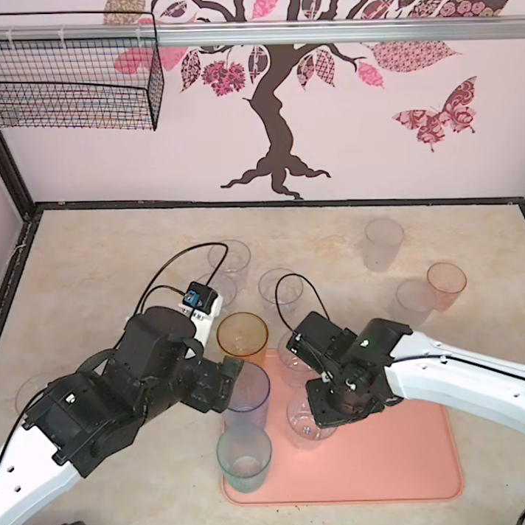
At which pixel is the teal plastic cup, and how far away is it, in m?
(243, 454), 0.857 m
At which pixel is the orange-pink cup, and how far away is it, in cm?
(442, 276), 101.5 cm
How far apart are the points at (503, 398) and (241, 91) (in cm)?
77.1
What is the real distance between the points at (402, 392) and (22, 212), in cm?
99.0
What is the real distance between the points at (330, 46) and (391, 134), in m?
0.25
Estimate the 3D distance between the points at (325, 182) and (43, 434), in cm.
89.9
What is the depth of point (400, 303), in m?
0.97
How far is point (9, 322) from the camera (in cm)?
103.4
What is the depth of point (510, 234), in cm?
118.3
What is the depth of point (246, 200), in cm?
125.2
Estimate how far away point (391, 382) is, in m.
0.59
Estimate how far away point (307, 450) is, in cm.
87.2
